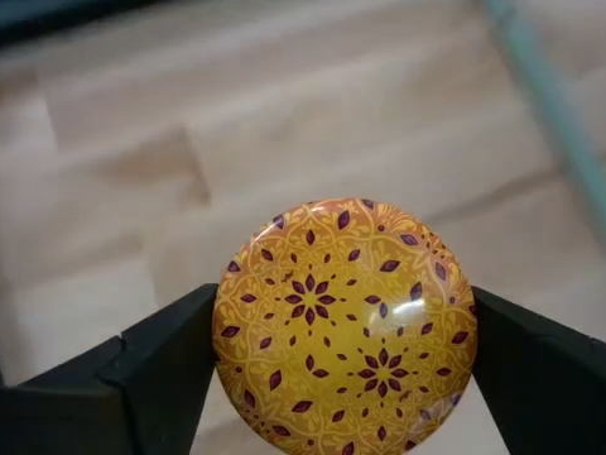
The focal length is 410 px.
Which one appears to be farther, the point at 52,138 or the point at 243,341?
the point at 52,138

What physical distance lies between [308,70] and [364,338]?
15.7 centimetres

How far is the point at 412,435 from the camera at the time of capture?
90mm

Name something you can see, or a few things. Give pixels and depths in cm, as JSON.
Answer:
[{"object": "small round orange patterned cup", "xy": [346, 321], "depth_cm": 9.0}]

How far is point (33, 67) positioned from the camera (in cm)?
18.7

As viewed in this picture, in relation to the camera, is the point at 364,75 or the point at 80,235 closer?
the point at 80,235

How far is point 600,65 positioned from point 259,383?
249 mm

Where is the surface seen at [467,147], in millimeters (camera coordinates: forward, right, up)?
(207, 83, 41)

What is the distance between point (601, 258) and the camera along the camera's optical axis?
0.201 m

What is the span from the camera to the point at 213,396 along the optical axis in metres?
0.177

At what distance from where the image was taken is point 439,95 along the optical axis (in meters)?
0.211

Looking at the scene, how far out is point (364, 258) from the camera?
9.1 centimetres

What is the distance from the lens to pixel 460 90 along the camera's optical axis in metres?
0.212

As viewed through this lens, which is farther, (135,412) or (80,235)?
(80,235)

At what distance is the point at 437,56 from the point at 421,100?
2.7cm

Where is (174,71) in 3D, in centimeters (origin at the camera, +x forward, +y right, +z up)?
(19.5, -6.1, 7.4)

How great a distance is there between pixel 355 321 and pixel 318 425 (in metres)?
0.024

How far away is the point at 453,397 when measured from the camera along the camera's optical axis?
0.091 m
